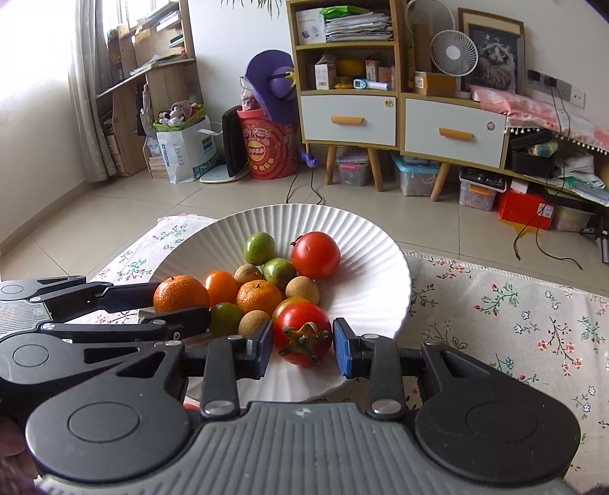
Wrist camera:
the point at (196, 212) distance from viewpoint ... 112.1 cm
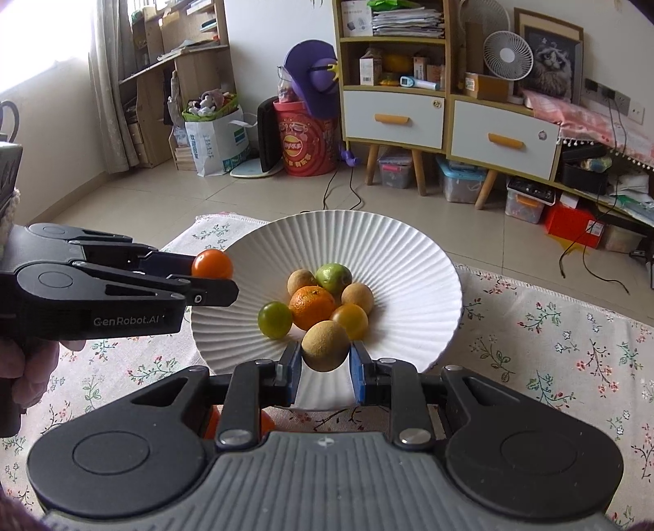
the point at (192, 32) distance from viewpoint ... 128.5 cm
